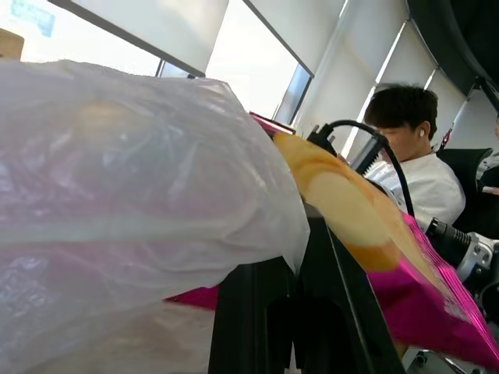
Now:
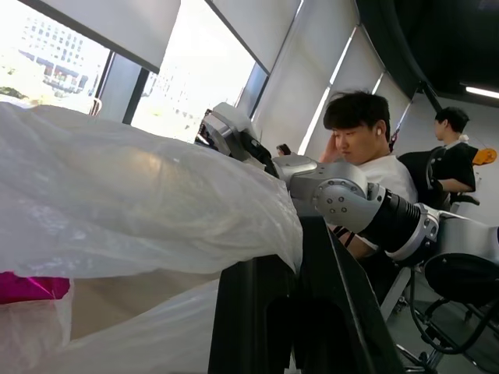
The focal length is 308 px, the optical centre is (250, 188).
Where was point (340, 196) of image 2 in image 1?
moved
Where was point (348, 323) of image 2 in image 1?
on the gripper
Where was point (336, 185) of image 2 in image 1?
moved
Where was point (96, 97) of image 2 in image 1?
hidden
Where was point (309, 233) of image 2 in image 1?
on the gripper
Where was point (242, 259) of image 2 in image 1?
on the gripper
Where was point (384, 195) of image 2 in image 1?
moved
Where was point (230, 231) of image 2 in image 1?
moved
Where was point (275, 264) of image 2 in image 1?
on the gripper
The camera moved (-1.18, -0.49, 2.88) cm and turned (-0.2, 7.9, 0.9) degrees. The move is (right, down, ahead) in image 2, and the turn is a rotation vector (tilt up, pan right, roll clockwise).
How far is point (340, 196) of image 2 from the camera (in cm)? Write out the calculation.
Match in image 1: it moved, so can't triangulate
Estimated depth ≈ 28.6 cm
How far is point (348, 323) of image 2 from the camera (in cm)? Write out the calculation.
Match in image 1: it moves with the camera, so can't triangulate
Estimated depth ≈ 5.5 cm
